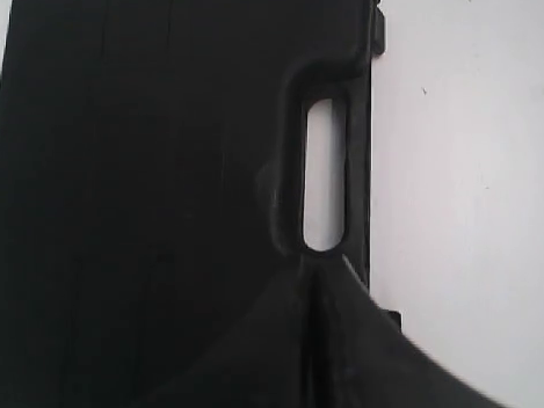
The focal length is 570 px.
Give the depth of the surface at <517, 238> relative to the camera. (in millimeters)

roughly 331 millimeters

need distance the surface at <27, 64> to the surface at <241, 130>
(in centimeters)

roughly 13.5 centimeters

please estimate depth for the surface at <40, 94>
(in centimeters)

roughly 33.4 centimeters

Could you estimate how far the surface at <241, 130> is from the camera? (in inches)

roughly 12.2 inches

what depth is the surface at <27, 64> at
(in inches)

roughly 13.3 inches

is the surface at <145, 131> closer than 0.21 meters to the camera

no

